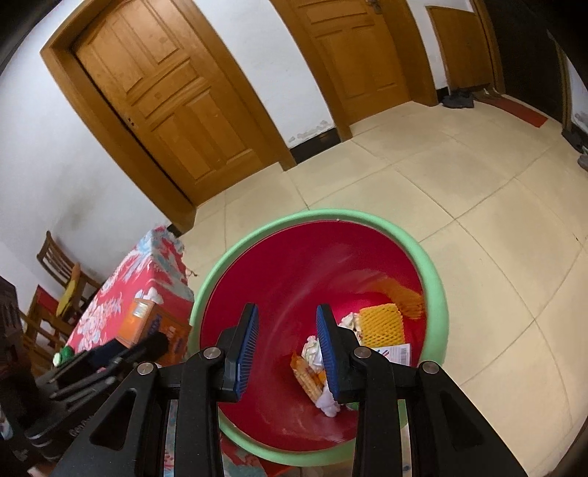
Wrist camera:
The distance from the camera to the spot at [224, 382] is 2.6 in.
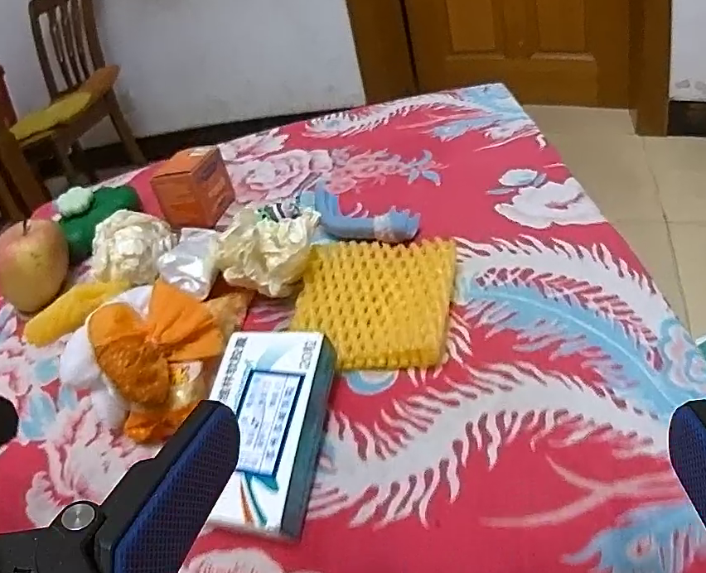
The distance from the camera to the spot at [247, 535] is 7.4 in.
